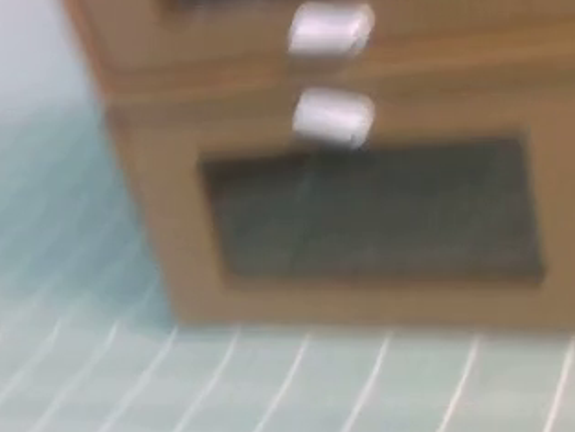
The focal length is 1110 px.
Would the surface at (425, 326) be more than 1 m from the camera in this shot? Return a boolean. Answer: False
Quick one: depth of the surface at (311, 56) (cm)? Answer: I'd say 51.6 cm.
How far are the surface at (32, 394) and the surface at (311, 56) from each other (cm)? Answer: roughly 27.5 cm
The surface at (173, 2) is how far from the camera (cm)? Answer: The depth is 53.5 cm.
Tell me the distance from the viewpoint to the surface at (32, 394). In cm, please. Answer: 64.7 cm, roughly.
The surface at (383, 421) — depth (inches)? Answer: Close to 20.7 in.
